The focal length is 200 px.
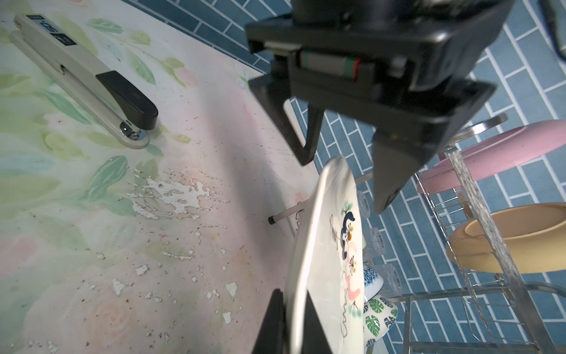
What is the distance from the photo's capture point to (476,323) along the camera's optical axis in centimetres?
54.2

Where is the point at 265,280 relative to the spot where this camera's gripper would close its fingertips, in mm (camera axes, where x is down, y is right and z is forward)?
(112, -41, 267)

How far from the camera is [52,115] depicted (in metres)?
0.218

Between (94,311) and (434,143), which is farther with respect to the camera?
(94,311)

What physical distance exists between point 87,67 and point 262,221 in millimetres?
317

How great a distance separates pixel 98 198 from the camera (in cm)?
22.3

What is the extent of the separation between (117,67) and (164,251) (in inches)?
10.21

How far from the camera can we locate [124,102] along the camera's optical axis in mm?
230

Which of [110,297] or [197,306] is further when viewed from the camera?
[197,306]

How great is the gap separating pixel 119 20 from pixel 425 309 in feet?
3.142

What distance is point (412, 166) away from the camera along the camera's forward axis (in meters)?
0.077

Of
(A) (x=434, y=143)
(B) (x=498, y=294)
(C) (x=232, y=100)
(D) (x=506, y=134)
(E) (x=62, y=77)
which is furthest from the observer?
(B) (x=498, y=294)

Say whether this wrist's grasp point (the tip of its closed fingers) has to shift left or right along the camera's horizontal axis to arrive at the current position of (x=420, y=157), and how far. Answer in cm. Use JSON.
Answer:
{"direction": "right", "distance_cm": 4.8}

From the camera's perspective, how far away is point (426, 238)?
0.585 metres

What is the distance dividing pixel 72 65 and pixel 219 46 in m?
0.424

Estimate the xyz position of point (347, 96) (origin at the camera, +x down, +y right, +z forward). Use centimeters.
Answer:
(-3.3, 2.4, 7.9)

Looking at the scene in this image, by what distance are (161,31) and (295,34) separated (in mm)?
432

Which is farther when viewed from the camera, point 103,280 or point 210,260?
point 210,260

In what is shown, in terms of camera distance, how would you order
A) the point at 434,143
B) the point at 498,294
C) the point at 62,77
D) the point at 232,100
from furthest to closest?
the point at 498,294, the point at 232,100, the point at 62,77, the point at 434,143

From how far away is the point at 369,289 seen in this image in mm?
362

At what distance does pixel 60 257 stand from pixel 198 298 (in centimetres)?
14.6

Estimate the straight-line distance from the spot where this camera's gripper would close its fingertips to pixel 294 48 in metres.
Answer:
0.112

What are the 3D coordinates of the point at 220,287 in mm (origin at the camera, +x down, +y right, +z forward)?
(142, -100, 295)

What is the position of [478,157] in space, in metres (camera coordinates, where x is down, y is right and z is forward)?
(-0.036, 0.263, 0.275)

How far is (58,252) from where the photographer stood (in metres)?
0.188

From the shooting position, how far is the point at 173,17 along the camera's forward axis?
0.450m

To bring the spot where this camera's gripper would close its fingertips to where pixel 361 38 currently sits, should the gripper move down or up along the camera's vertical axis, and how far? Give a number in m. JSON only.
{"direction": "up", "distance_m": 0.098}
